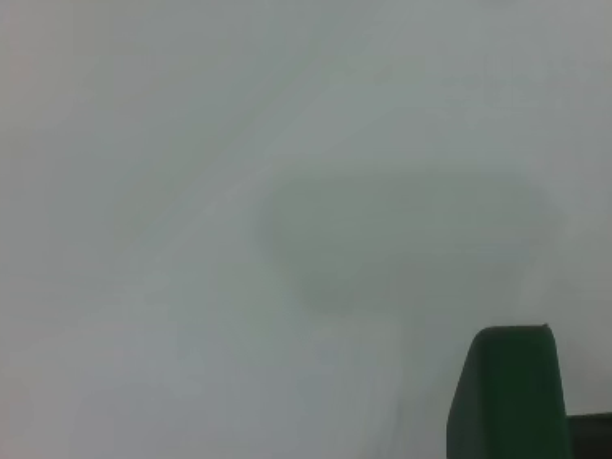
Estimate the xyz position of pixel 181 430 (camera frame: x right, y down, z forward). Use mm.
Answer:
(-42, 68, 335)

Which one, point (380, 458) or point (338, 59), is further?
point (338, 59)

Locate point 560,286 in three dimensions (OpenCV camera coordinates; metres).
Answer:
(0.086, 0.019, 0.335)

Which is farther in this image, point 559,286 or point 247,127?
point 247,127

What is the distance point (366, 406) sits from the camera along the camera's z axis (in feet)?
1.072

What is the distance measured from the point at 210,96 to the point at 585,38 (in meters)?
0.151

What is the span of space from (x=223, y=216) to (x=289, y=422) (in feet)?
0.291

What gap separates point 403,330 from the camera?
33.8 cm

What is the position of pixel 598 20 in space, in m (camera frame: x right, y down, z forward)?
(0.114, -0.082, 0.390)

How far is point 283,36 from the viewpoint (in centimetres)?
41.9

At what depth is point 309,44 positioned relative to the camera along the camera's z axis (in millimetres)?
414

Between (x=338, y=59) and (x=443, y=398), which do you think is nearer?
(x=443, y=398)

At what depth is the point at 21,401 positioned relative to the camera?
35.4 cm

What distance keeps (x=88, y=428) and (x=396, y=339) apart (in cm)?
11.1

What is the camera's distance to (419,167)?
1.217ft

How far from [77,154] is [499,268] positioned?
0.179 metres

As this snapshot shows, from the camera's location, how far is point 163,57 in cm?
42.6

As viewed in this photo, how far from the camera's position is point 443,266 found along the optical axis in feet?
1.140

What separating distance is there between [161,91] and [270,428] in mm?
160

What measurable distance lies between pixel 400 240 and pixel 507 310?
4.7 centimetres

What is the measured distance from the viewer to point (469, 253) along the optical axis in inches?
13.70
